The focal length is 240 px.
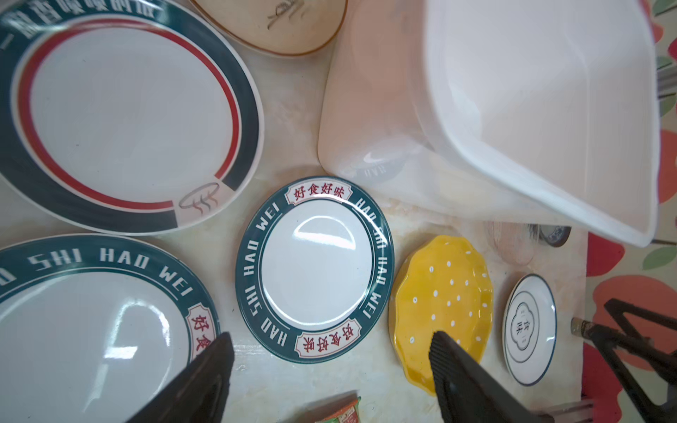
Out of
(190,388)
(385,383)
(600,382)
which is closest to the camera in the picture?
(190,388)

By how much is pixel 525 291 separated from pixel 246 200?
0.512 meters

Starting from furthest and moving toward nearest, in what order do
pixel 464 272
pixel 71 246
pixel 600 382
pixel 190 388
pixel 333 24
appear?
pixel 600 382, pixel 464 272, pixel 333 24, pixel 71 246, pixel 190 388

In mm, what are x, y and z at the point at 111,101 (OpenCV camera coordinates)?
(-174, -77, 184)

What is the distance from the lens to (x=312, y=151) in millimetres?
265

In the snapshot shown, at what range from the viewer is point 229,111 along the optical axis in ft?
0.722

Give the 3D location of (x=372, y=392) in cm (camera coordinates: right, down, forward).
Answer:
(4.7, 21.1, 28.9)

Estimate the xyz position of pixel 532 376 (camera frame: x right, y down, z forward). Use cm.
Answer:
(35.9, 28.6, 42.7)

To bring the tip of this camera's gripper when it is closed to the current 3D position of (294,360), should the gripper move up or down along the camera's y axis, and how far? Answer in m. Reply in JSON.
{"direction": "down", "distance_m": 0.090}

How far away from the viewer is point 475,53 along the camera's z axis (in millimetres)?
339

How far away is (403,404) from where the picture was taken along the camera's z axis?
1.016 ft

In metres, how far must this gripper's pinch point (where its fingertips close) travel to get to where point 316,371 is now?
0.200

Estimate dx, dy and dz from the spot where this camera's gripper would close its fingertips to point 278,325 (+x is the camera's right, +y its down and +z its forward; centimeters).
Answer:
(-5.6, 5.9, 14.0)

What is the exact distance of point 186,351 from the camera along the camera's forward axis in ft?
0.651

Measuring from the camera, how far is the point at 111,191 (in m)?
0.182

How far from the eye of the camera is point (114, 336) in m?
0.179

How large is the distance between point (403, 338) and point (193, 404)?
0.940ft

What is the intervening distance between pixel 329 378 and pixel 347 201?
186mm

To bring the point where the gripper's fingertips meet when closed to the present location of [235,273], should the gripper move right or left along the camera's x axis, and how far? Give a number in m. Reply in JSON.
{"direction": "left", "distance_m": 0.094}

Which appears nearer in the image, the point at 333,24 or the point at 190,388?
the point at 190,388

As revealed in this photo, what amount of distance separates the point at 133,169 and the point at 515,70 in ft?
1.655

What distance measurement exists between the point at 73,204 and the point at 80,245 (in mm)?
28

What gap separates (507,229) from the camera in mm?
417

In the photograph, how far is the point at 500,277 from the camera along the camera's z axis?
1.368 feet

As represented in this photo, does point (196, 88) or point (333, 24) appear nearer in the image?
point (196, 88)

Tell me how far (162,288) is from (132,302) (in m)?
0.022

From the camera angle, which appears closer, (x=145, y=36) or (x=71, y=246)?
(x=71, y=246)
